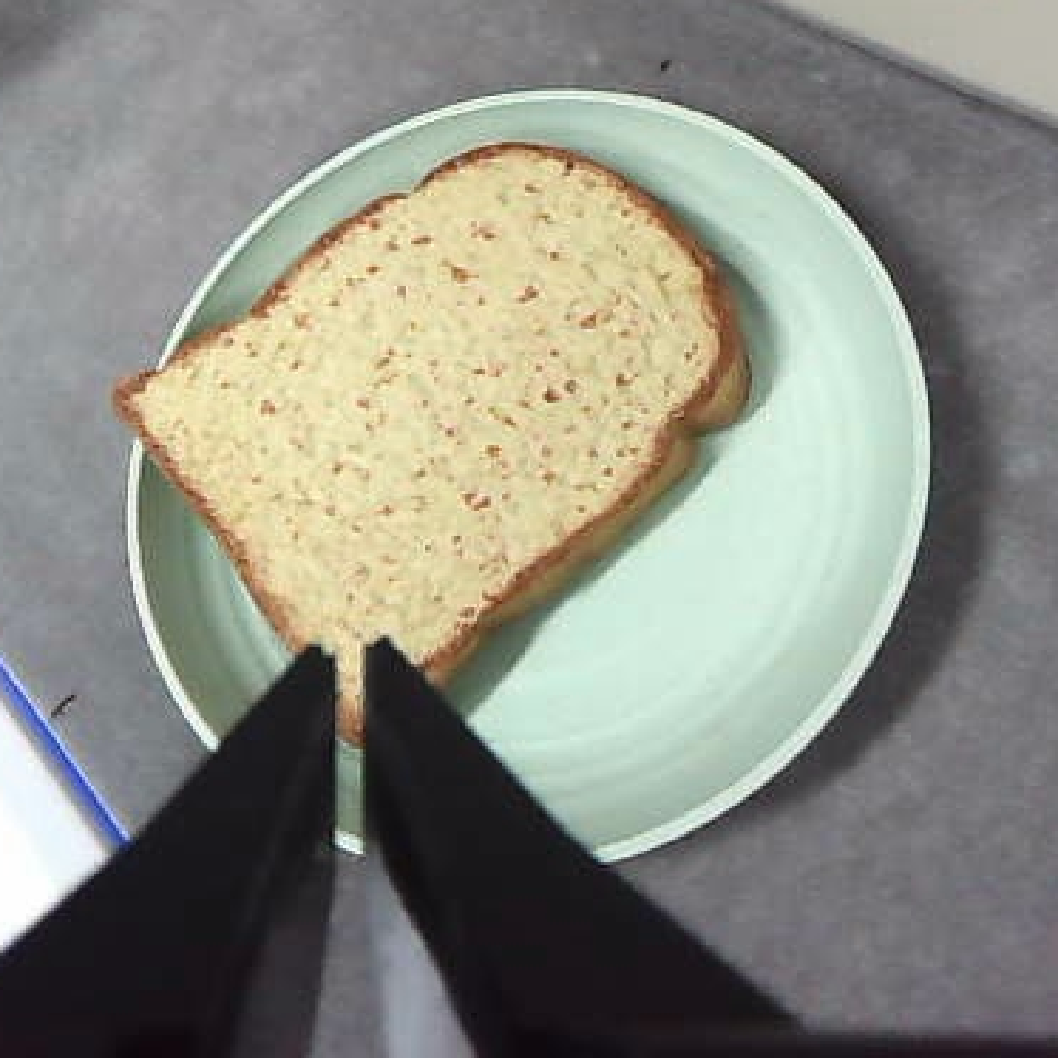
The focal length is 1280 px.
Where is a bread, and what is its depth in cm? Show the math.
Position in the image: (494, 361)
Edge pixels: (236, 565), (688, 235)
Apparent size = sqrt((688 - 236)^2 + (565 - 235)^2) = 560 px
Real size: about 13.7 cm
Depth = focal length * real size / apparent size = 1280 * 13.7 / 560 = 31.3 cm
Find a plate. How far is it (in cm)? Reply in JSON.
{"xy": [645, 702], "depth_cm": 29.7}
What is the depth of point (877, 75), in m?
0.339
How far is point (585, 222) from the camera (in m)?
0.320
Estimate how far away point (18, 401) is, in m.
0.413
